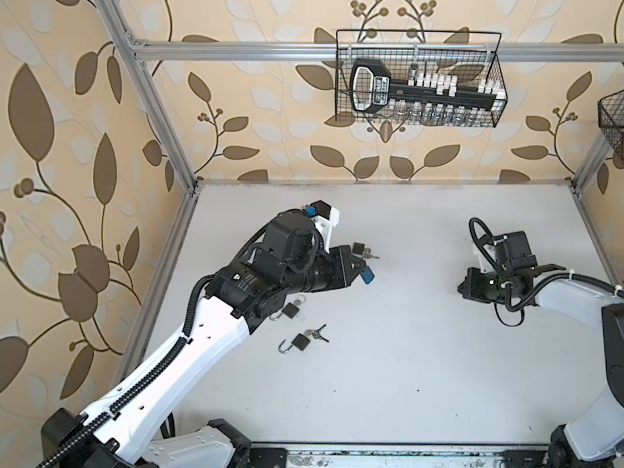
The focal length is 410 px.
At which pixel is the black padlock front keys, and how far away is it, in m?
(301, 341), 0.915 m
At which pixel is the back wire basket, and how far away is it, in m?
(383, 78), 0.840 m
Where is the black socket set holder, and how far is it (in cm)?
(373, 87), 85.8 cm
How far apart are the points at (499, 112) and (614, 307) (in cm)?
50.2
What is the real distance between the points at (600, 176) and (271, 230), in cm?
105.7
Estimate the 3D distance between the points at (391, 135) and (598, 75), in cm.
52.8
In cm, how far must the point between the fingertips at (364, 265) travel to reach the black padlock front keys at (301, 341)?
29.5
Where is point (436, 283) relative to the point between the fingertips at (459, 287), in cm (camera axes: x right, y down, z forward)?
-5.1, -0.5, 2.8
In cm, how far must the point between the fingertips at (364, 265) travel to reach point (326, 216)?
12.2
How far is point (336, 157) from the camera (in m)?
1.197
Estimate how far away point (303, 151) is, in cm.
118.5
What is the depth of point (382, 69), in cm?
82.7
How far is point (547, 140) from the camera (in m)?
1.141
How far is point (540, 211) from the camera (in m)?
1.171
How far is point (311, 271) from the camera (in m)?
0.613
